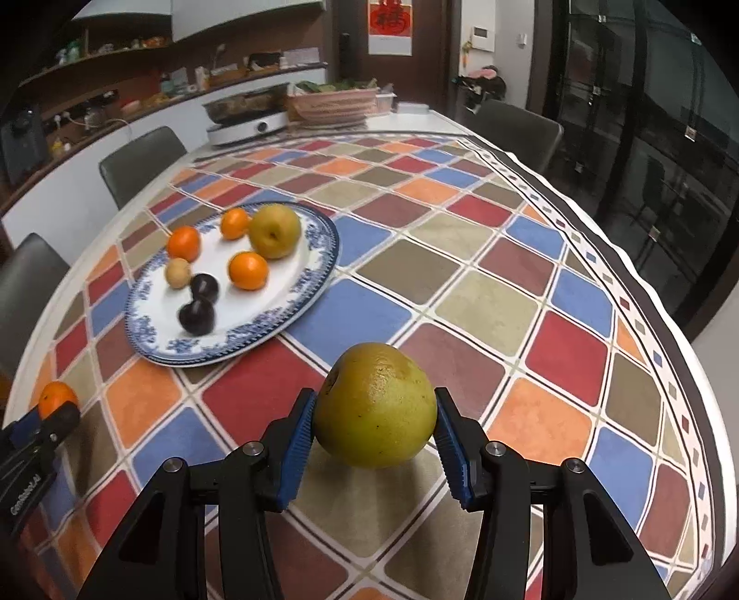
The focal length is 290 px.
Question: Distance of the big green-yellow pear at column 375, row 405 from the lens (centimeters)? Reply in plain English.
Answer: The big green-yellow pear at column 375, row 405 has a depth from the camera of 8.9cm.

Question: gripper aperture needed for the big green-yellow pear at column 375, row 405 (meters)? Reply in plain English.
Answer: The true width of the big green-yellow pear at column 375, row 405 is 0.044m.

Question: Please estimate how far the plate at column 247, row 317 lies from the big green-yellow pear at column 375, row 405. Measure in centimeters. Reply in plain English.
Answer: Between the plate at column 247, row 317 and the big green-yellow pear at column 375, row 405, the distance is 14.2cm.

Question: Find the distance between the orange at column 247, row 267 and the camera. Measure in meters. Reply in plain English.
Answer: The camera sees the orange at column 247, row 267 at a depth of 0.199m.

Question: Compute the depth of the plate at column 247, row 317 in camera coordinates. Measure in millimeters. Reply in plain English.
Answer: The z-distance from the camera to the plate at column 247, row 317 is 194mm.

